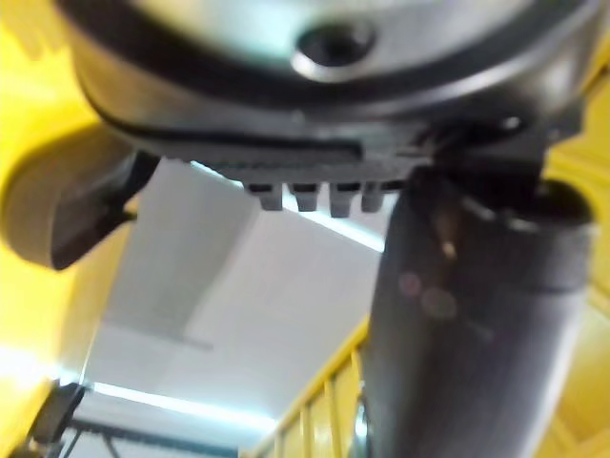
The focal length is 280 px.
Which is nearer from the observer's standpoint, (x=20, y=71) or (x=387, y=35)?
(x=387, y=35)

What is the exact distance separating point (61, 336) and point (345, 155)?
2.209 ft

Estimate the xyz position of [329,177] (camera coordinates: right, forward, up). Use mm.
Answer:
(3, 73, 18)

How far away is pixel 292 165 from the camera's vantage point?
0.06m

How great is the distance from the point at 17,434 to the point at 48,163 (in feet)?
1.78

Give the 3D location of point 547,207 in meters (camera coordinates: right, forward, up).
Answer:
(0.037, 0.045, 0.006)

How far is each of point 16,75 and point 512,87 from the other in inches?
11.29

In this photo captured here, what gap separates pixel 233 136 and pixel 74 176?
0.28 meters

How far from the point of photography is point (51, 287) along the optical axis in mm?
383

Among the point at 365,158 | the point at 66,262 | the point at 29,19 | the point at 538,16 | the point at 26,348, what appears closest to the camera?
the point at 538,16

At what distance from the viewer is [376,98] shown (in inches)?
1.72

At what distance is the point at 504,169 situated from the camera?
0.161 ft

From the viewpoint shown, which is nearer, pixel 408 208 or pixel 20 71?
pixel 408 208

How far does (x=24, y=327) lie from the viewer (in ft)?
1.14

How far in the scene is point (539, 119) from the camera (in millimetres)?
48

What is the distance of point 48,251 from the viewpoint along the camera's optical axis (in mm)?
262

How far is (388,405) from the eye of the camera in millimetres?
64

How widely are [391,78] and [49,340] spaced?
0.62 meters

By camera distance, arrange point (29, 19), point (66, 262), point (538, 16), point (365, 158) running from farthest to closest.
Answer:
point (66, 262) > point (29, 19) > point (365, 158) > point (538, 16)

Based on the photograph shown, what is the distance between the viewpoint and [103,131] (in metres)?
0.29

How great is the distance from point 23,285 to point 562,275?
0.45 metres

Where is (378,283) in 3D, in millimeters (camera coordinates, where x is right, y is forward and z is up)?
(14, 65, -8)

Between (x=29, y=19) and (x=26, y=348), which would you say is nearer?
(x=29, y=19)
